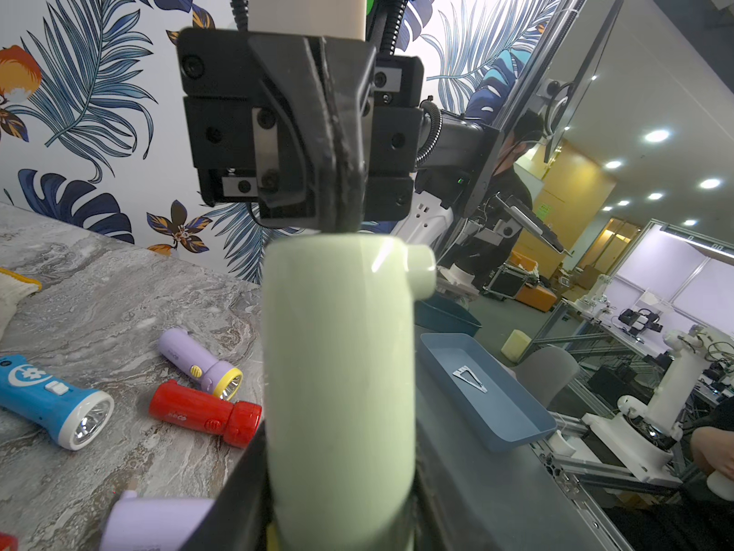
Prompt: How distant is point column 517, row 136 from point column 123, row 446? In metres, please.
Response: Roughly 0.818 m.

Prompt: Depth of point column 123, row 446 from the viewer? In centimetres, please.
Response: 30.3 cm.

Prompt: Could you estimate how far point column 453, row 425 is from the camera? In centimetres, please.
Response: I'd estimate 59.4 cm.

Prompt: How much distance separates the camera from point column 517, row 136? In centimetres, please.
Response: Maybe 68.1 cm.

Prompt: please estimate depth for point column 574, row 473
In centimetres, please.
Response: Close to 64.2 cm.

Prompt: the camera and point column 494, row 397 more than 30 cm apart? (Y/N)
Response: Y.

